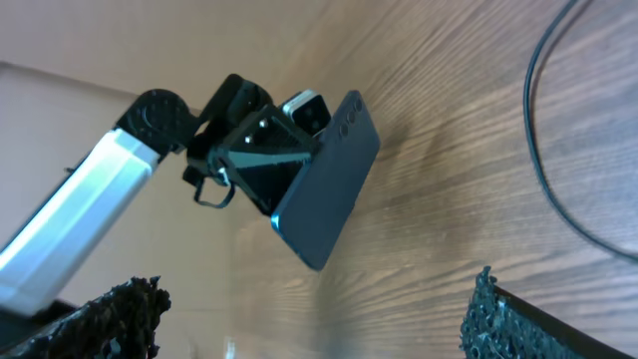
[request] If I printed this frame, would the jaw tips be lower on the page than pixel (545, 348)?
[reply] No.
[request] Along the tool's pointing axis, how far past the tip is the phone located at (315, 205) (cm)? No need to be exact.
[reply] Still 16 centimeters.
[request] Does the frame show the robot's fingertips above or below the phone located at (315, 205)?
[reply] In the frame, the robot's fingertips are below the phone located at (315, 205).
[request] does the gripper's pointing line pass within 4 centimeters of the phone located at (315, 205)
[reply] No
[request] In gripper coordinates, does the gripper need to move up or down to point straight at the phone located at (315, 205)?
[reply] Go down.
